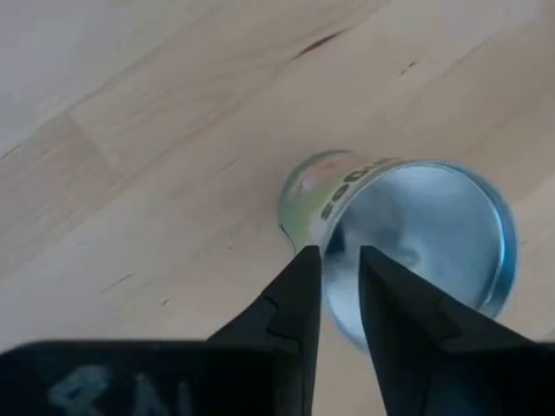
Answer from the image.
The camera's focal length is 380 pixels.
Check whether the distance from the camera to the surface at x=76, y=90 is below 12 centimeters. No
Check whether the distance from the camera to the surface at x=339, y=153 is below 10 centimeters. No
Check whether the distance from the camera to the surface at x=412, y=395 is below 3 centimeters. No
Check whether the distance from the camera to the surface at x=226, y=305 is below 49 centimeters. Yes
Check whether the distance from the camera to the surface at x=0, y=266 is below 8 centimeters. No
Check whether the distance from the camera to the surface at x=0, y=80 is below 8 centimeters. No
